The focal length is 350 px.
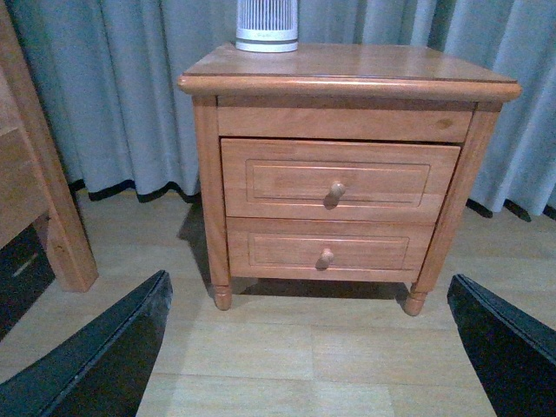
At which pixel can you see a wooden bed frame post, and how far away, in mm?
(49,190), 614 mm

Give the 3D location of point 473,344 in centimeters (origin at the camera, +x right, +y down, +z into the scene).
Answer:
(5.0, 3.3, 8.7)

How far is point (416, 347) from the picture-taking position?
668 millimetres

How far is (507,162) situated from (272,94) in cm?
77.7

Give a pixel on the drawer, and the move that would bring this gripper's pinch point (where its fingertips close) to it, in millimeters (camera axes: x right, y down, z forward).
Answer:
(287, 179), offset (6, -75, 441)

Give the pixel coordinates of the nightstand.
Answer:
(347, 75)

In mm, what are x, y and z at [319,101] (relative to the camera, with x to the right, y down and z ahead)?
(57, -153, 472)

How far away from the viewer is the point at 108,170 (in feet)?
3.226

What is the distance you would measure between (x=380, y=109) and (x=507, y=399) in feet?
1.482

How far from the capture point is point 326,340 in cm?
68.1

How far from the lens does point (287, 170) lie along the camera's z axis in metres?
0.534

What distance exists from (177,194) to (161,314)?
108.5 cm

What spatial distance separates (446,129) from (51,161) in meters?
0.660

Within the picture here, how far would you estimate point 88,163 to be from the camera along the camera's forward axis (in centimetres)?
93.0

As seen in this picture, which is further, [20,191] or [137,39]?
[137,39]

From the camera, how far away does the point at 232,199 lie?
56.3cm

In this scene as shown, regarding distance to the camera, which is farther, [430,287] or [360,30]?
[360,30]

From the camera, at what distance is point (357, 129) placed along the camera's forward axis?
0.495 m

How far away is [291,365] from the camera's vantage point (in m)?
0.637

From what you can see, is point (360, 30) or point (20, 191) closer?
point (20, 191)
